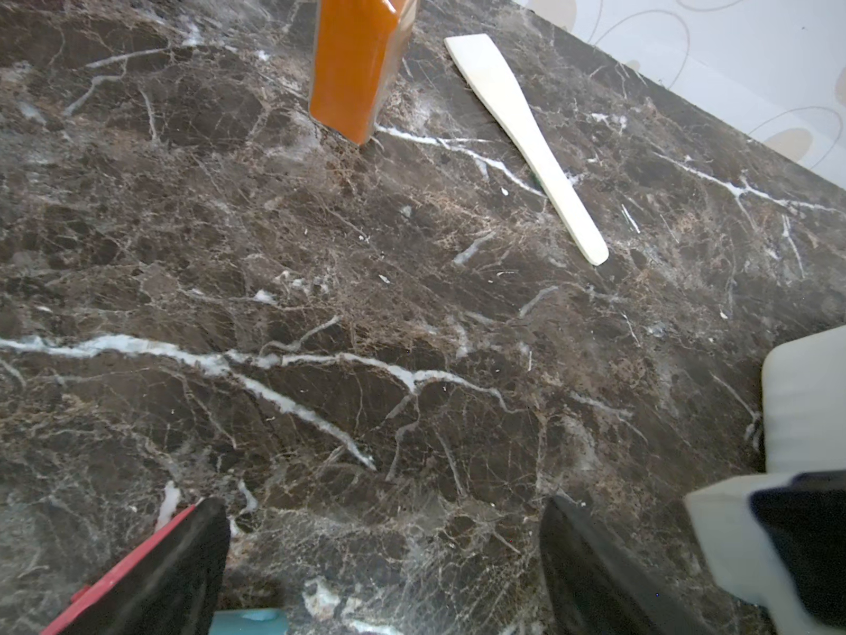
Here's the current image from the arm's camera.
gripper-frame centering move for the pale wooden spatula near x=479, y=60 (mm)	82 right / 132 up
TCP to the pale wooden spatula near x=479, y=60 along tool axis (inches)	11.5
